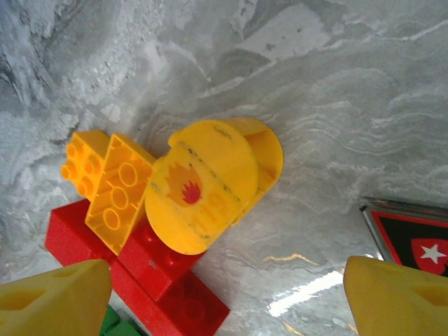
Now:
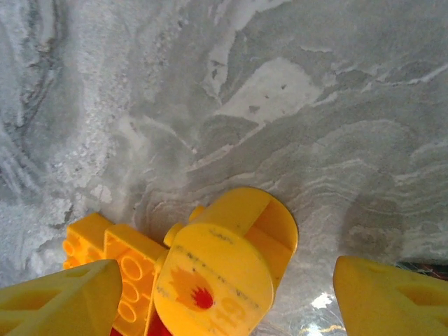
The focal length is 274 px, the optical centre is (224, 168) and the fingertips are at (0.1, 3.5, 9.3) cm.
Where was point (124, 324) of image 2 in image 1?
[107, 231]
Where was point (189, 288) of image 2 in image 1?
[181, 183]
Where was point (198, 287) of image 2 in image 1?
[190, 182]
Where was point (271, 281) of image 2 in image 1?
[257, 178]
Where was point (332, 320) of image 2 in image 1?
[294, 249]
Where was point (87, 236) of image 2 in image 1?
[91, 144]
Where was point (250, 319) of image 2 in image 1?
[229, 211]
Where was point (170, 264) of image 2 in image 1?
[169, 160]
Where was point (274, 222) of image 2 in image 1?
[265, 150]
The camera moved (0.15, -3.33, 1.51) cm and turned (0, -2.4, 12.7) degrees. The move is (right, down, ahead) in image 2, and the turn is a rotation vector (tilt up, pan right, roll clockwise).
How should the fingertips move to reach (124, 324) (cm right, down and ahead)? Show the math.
Same point in image 1: (107, 231)
Lens distortion: small
Corrected for the turn = (107, 231) rotated by (0, 2.4, -12.7) degrees = (137, 253)
Parallax in y = 253 - 324 = -71 px
Pixels from centre = 253 - 168 = 85 px
Depth = (focal length × move down - pixels from centre × move ahead) / parallax = (274 × (-3.33) - 85 × 1.51) / (-71) = (-912.42 - 128.35) / (-71) = -1040.77 / (-71) = 14.7 cm
Right of the camera = (x - centre x) × depth / focal length = (124 - 224) × 14.7 / 274 = -5.4 cm
Down from the camera = (y - centre y) × depth / focal length = (324 - 168) × 14.7 / 274 = 8.4 cm
Offset = (right, down, depth) - fingertips = (-5.4, 8.4, 14.7) - (0.1, 3.5, 9.3) = (-5.5, 4.9, 5.4) cm
Between the fingers? no
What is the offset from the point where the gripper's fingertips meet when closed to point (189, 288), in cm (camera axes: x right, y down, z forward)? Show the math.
Same point in image 1: (181, 183)
Lens distortion: small
Corrected for the turn = (181, 183) rotated by (0, 2.4, -12.7) degrees = (197, 191)
Parallax in y = 191 - 288 = -97 px
Pixels from centre = 191 - 168 = 23 px
Depth = (focal length × move down - pixels from centre × move ahead) / parallax = (274 × (-3.33) - 23 × 1.51) / (-97) = (-912.42 - 34.73) / (-97) = -947.15 / (-97) = 9.8 cm
Right of the camera = (x - centre x) × depth / focal length = (189 - 224) × 9.8 / 274 = -1.3 cm
Down from the camera = (y - centre y) × depth / focal length = (288 - 168) × 9.8 / 274 = 4.3 cm
Offset = (right, down, depth) - fingertips = (-1.3, 4.3, 9.8) - (0.1, 3.5, 9.3) = (-1.4, 0.8, 0.5) cm
Between the fingers? yes
